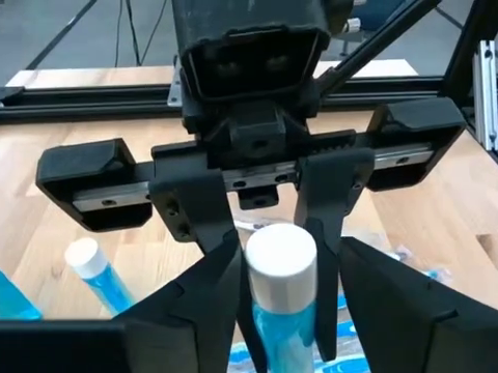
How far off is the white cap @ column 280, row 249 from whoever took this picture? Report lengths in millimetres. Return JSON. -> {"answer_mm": 106}
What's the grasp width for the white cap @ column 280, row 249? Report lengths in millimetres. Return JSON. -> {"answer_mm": 20}
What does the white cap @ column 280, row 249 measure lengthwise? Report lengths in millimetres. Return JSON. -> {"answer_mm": 28}
